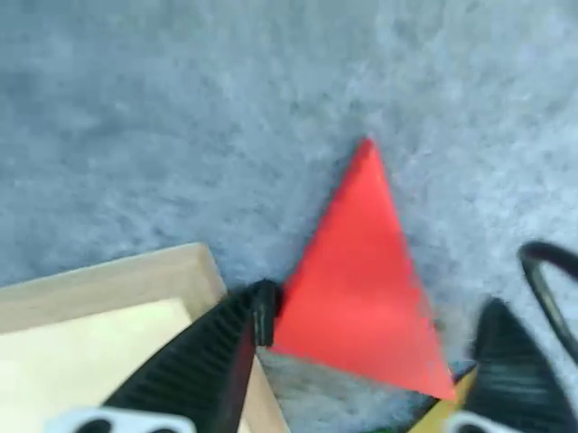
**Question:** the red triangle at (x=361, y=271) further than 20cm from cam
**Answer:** no

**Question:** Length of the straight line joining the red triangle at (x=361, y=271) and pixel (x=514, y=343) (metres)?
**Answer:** It's about 0.039m.

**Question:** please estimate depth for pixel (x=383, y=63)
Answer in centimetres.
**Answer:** Its depth is about 9.2cm.

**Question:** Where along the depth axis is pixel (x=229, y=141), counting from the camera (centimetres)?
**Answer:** Roughly 9.9cm.

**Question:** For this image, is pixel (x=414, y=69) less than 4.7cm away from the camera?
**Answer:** no

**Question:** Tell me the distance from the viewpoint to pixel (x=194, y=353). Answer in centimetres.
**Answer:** Roughly 9.1cm from the viewpoint.

